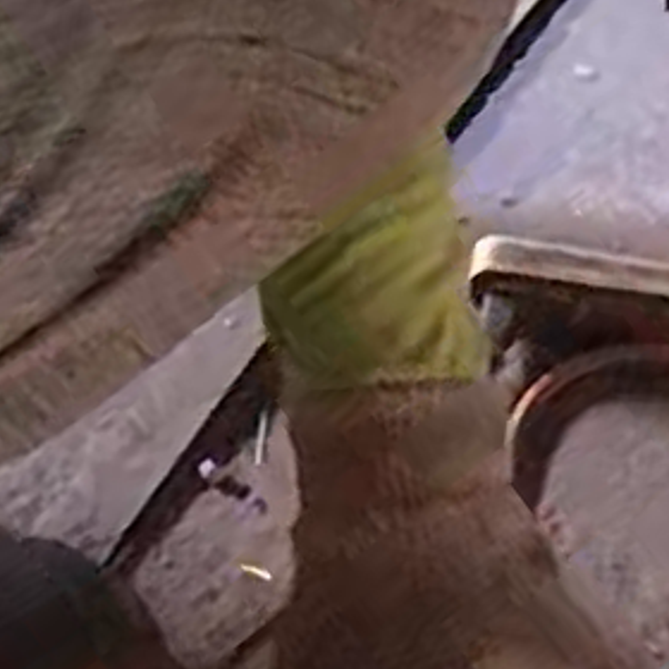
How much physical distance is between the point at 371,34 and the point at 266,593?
1.249ft

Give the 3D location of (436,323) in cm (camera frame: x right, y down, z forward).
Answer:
(2.9, -0.3, 37.6)

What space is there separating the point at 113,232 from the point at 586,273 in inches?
16.15

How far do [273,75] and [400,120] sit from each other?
0.098 feet

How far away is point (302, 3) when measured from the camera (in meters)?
0.21

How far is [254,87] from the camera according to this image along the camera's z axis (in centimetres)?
22.2

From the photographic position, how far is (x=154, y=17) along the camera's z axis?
0.21 m

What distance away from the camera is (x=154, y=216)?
0.24 m

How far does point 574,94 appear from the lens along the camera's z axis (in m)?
0.83

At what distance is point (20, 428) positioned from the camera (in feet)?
1.14

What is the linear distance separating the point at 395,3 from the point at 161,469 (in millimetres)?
421

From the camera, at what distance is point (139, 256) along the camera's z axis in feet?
0.82

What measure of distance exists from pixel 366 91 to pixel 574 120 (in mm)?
600

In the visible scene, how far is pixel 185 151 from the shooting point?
232 millimetres

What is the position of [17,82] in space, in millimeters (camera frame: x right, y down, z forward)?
(-49, -39, 217)

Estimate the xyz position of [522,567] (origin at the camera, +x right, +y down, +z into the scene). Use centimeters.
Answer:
(5.3, 6.5, 36.8)

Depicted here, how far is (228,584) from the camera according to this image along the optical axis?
0.57 metres
